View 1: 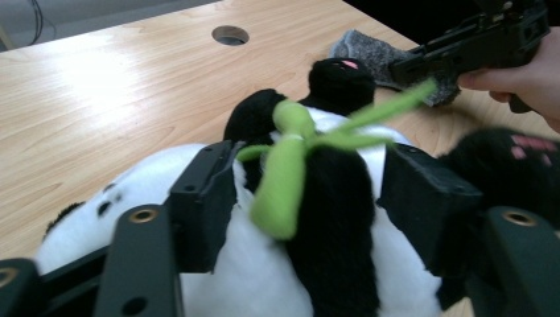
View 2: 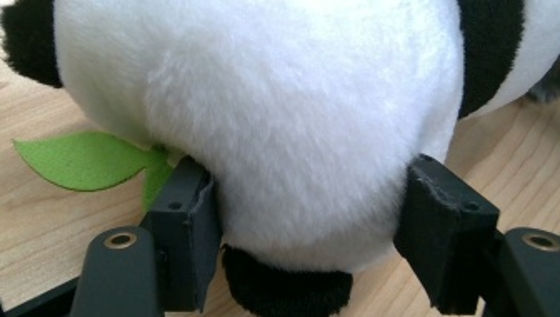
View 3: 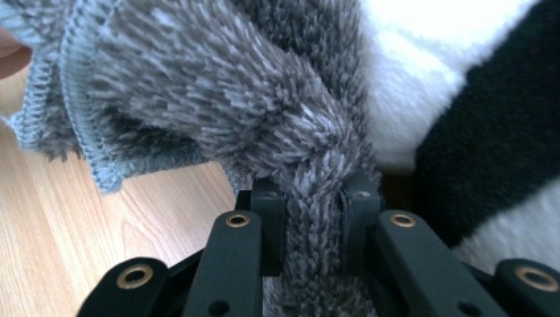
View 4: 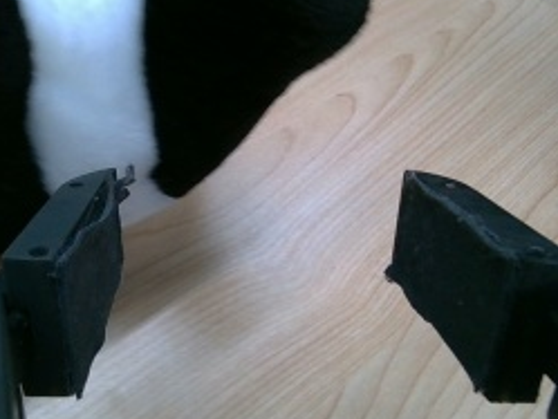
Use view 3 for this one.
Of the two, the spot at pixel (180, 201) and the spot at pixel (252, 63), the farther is the spot at pixel (180, 201).
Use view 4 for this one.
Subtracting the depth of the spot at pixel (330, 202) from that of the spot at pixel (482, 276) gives -5.3 inches.
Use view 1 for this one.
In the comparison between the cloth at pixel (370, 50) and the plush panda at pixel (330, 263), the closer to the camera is the plush panda.
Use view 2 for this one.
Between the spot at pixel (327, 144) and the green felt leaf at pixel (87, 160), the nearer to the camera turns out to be the spot at pixel (327, 144).
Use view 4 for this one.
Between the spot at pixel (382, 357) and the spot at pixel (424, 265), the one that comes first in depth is the spot at pixel (424, 265).
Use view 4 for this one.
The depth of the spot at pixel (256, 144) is 8.7 inches.
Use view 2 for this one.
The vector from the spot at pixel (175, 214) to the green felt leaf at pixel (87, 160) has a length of 3.8 inches.
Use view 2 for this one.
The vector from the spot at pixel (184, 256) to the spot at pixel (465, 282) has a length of 2.3 inches.
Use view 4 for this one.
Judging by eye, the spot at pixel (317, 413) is 6.7 inches from the camera.
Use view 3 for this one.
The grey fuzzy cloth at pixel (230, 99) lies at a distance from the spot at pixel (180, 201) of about 4.7 inches.
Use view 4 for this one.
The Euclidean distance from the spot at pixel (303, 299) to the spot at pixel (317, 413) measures 1.6 inches.
